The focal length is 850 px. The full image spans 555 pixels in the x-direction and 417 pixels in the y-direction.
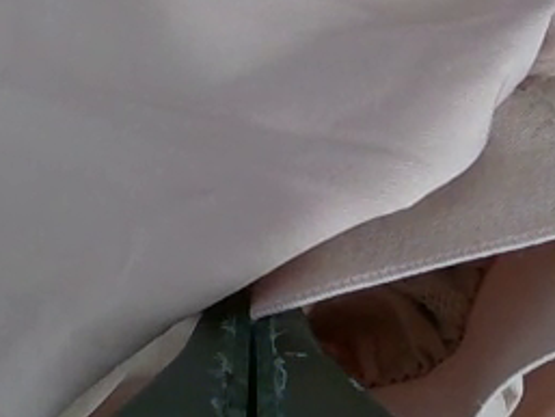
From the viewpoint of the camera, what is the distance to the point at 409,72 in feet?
0.538

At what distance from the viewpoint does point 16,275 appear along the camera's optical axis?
0.562ft

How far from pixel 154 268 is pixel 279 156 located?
0.031 metres

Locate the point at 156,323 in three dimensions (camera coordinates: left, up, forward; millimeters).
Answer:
(22, -20, 151)

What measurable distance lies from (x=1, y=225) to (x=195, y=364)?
0.090m

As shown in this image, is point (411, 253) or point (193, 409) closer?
point (193, 409)

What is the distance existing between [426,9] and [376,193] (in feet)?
0.153

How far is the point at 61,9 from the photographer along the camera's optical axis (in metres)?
0.189

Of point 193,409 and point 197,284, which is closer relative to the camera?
point 193,409

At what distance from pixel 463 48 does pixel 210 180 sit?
5.6 cm

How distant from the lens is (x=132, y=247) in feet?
0.526

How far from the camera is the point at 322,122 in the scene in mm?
162

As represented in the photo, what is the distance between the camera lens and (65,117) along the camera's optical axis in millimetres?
182

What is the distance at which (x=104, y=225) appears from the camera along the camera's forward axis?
167 millimetres

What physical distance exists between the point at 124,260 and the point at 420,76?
6.7 cm

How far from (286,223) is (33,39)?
0.082 meters

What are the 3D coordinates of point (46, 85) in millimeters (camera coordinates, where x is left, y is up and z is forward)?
(51, 28, 186)

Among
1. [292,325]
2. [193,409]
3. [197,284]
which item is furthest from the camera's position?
[197,284]

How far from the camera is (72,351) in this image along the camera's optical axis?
6.12 inches

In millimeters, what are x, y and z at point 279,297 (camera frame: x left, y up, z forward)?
(0, -14, 140)

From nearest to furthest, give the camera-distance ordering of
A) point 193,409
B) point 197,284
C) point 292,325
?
point 193,409, point 292,325, point 197,284

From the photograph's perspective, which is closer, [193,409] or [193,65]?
[193,409]

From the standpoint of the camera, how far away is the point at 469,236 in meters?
0.163
